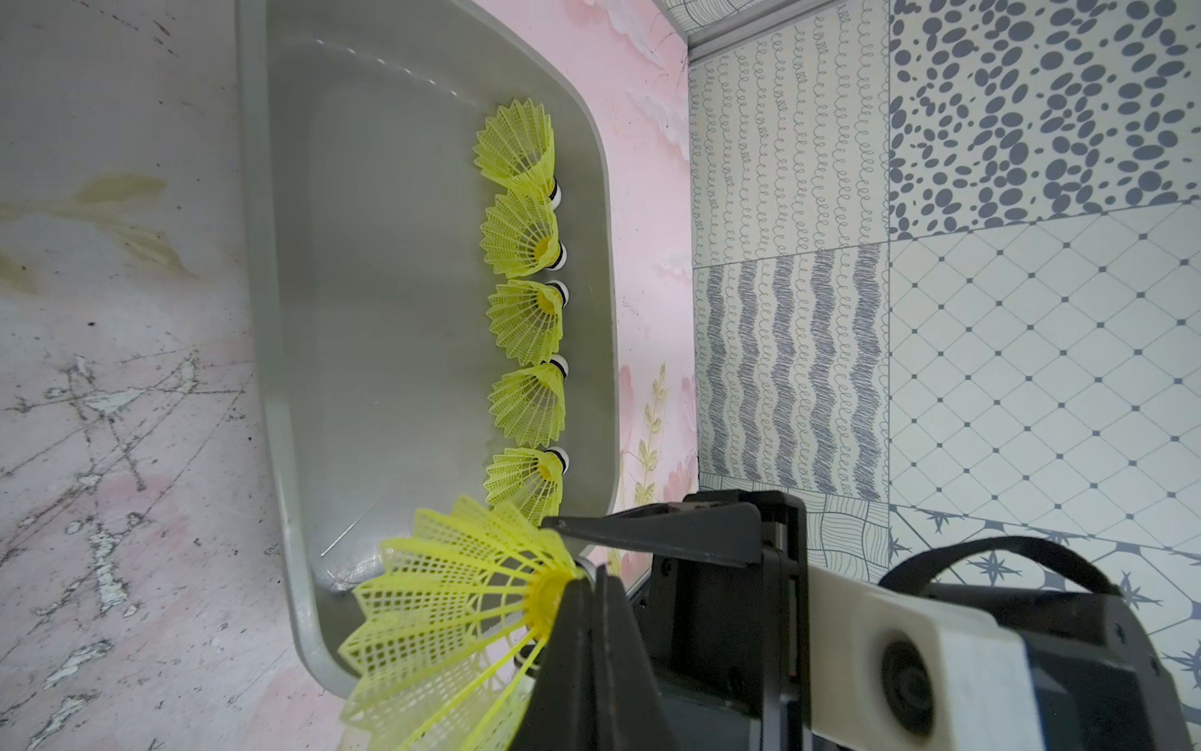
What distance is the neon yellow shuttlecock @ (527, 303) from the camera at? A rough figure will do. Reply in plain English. 13 inches from the camera.
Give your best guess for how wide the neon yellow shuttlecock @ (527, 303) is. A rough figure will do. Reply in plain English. Around 2 inches across.
